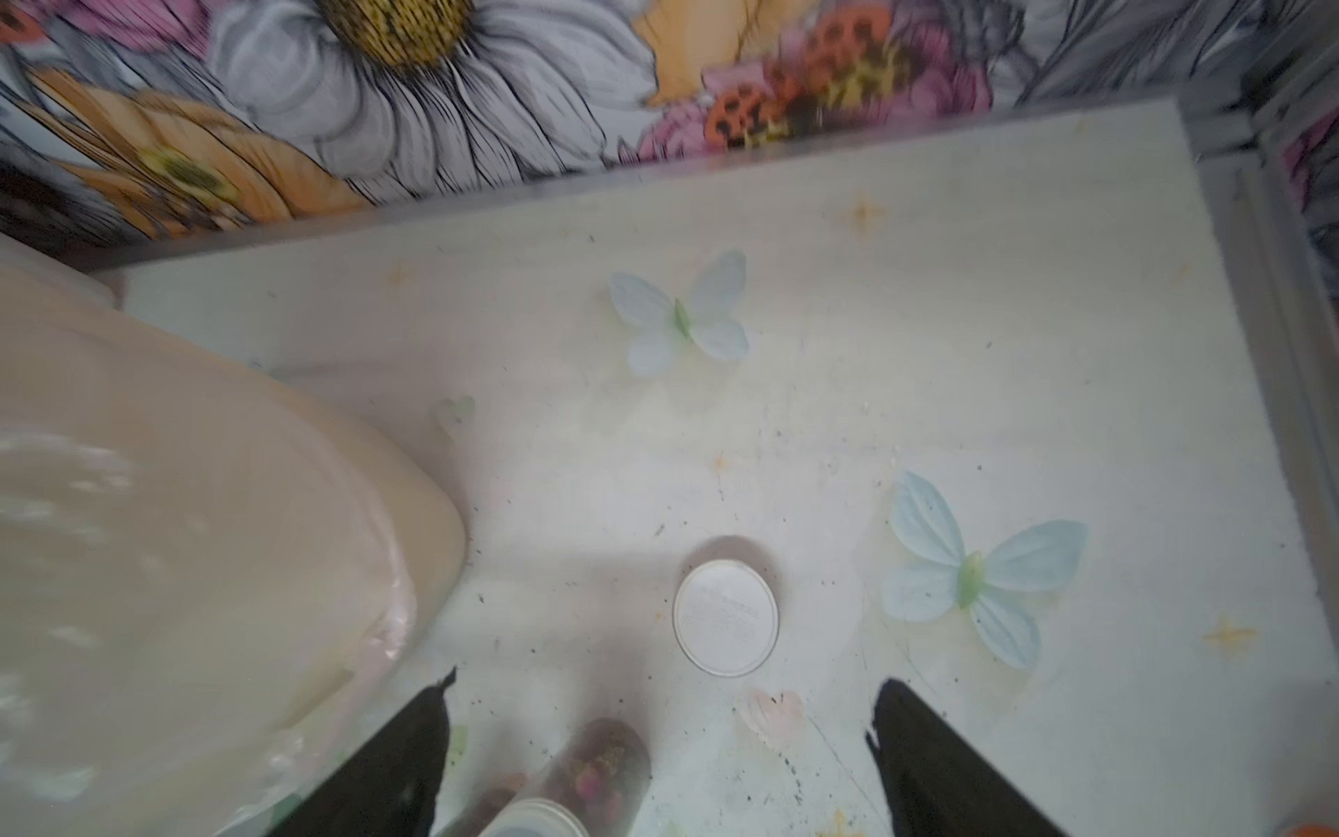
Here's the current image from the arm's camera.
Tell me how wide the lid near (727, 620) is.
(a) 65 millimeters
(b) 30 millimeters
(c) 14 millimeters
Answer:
(a) 65 millimeters
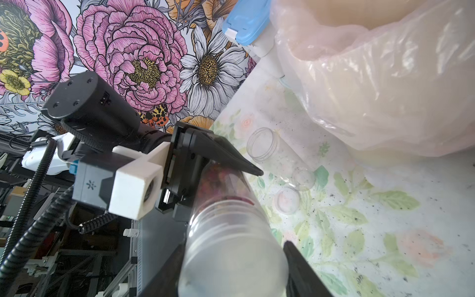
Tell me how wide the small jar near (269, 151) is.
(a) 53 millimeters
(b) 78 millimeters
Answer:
(a) 53 millimeters
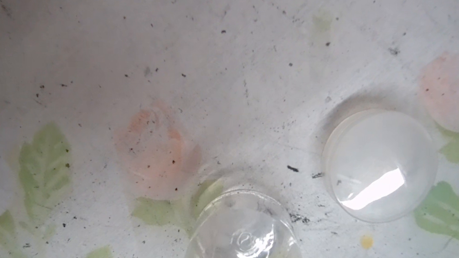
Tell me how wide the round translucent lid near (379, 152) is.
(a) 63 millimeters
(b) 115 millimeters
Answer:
(a) 63 millimeters
